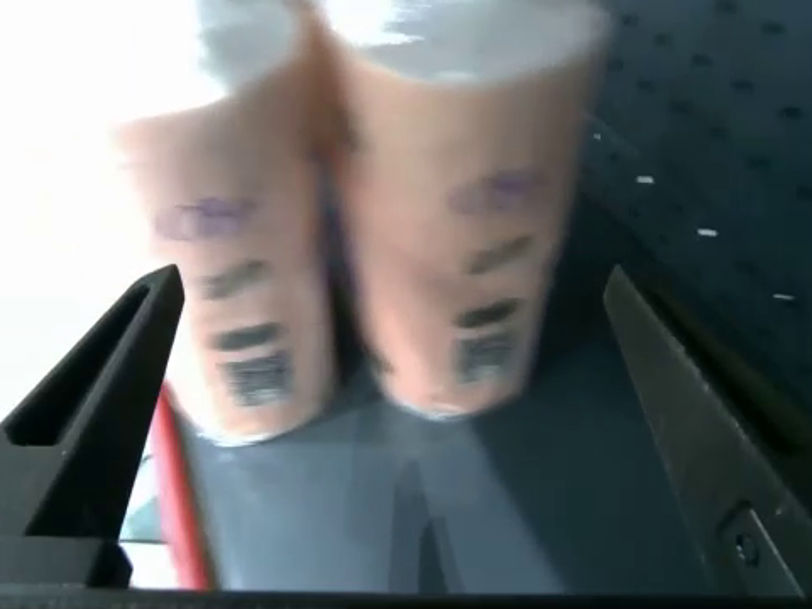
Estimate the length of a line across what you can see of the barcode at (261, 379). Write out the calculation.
True size ≈ 2.5 cm
Edges: (233, 387), (290, 373)
Size in pixels = √((290 − 233)² + (387 − 373)²) = 59 px
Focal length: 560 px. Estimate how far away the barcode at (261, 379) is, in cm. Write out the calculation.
Distance from the camera = focal length × true size / size in pixels = 560 × 2.5 / 59 = 23.7 cm
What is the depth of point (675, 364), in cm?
9.4
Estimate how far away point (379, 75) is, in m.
0.150
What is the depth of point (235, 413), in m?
0.255
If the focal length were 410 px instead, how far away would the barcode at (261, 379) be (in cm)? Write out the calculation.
Distance from the camera = focal length × true size / size in pixels = 410 × 2.5 / 59 = 17.4 cm
